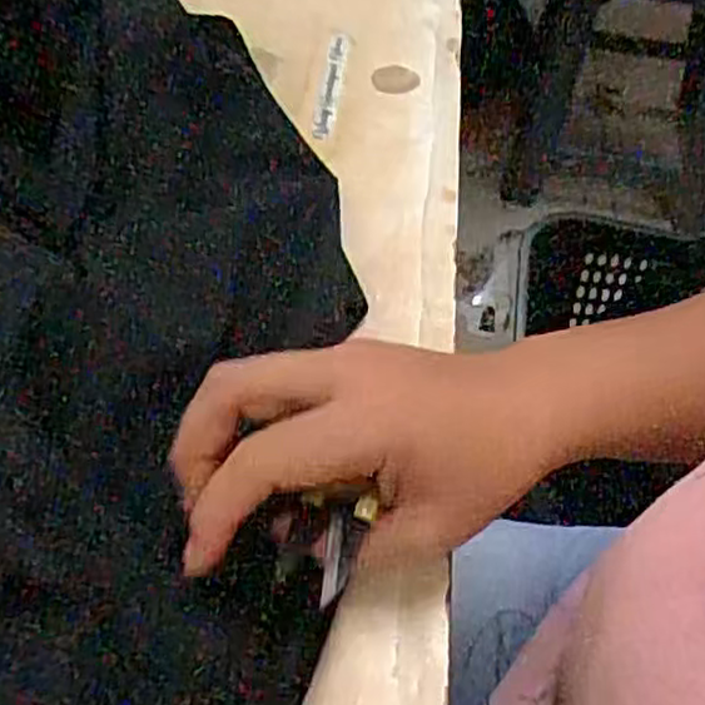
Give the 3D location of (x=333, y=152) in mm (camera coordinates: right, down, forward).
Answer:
(-9, -100, 439)

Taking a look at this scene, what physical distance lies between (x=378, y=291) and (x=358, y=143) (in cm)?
9.5

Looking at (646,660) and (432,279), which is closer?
(646,660)

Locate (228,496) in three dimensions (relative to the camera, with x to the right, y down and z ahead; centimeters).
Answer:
(-3.6, 4.2, 27.2)

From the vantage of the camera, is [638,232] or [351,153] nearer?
[351,153]

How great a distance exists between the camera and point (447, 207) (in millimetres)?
421

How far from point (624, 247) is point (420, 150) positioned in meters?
0.60

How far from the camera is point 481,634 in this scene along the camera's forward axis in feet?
1.56

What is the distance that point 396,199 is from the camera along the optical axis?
1.380 feet

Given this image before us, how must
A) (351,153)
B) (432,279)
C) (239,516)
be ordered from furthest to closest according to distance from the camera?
(351,153) > (432,279) > (239,516)

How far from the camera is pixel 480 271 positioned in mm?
1251

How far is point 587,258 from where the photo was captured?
981mm

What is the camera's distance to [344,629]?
312 millimetres

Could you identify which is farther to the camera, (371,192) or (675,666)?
(371,192)

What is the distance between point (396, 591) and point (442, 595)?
17 mm

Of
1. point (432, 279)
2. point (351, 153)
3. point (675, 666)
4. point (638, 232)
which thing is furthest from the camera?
point (638, 232)

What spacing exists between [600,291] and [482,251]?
0.30 m

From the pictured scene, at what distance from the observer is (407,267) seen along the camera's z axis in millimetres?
400

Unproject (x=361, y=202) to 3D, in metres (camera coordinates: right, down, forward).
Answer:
(0.005, -0.072, 0.417)

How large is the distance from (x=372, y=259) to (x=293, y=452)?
146 millimetres

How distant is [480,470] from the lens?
0.974ft

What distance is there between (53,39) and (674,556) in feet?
1.10

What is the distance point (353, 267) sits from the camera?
0.40m
